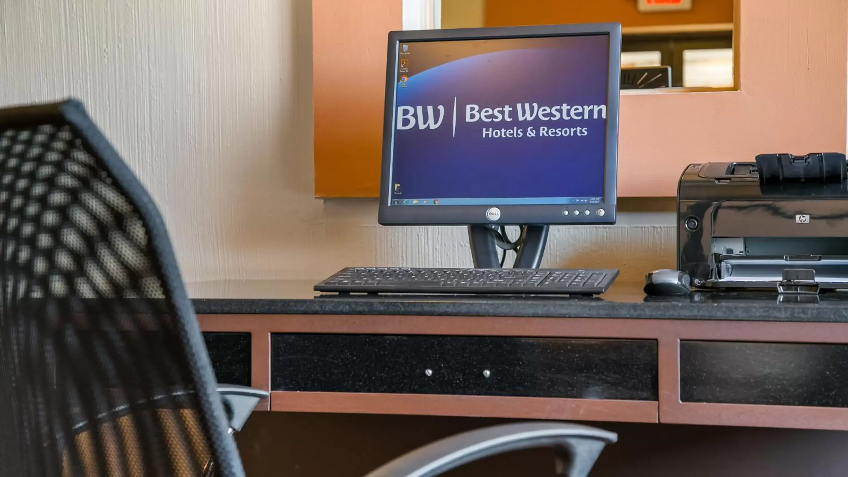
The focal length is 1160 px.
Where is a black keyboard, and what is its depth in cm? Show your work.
Location: (470, 280)
Endpoints: (320, 283), (612, 280)
Apparent size = √((612 − 320)² + (283 − 280)²) = 292 px
True size ≈ 42.9 cm
Depth = focal length × true size ÷ apparent size = 1160 × 42.9 ÷ 292 = 170.4 cm
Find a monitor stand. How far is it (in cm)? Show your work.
Location: (523, 250)
Endpoints: (471, 247), (543, 246)
Apparent size = √((543 − 471)² + (247 − 246)²) = 72 px
True size ≈ 12.1 cm
Depth = focal length × true size ÷ apparent size = 1160 × 12.1 ÷ 72 = 194.9 cm
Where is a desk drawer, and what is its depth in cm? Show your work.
Location: (465, 364)
Endpoints: (271, 361), (655, 371)
Apparent size = √((655 − 271)² + (371 − 361)²) = 384 px
True size ≈ 53.4 cm
Depth = focal length × true size ÷ apparent size = 1160 × 53.4 ÷ 384 = 161.3 cm
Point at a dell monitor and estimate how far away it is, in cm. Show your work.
Location: (501, 130)
Endpoints: (382, 163), (616, 100)
Apparent size = √((616 − 382)² + (163 − 100)²) = 242 px
True size ≈ 39.8 cm
Depth = focal length × true size ÷ apparent size = 1160 × 39.8 ÷ 242 = 190.8 cm
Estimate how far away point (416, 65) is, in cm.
194.6
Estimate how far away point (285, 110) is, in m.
2.224
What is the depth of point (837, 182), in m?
1.785
